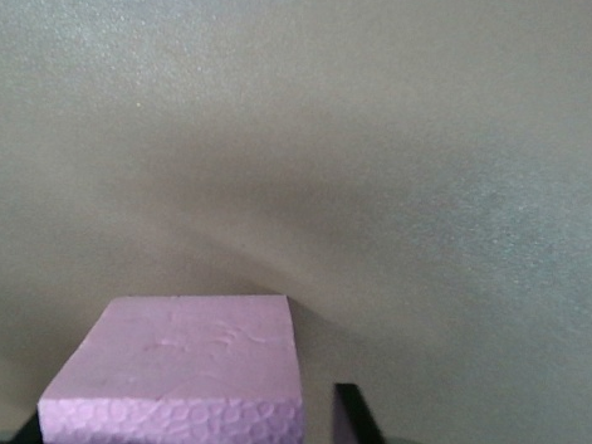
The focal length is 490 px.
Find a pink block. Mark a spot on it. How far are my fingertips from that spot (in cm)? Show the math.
Where the fingertips would meet: pixel (209, 413), depth ≈ 16.4 cm
Pink block: pixel (170, 415), depth ≈ 11.0 cm
Ahead = object depth - fingertip depth = 11.0 - 16.4 = -5.4 cm
Right of the fingertips ≈ -0.5 cm
Down from the fingertips ≈ -2.0 cm
Straight-line distance = sqrt(ahead^2 + right^2 + down^2) = sqrt((-5.4)^2 + (-0.5)^2 + (-2.0)^2) = 5.8 cm
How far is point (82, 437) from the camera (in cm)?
11.1
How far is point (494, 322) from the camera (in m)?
0.17
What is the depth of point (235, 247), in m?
0.16
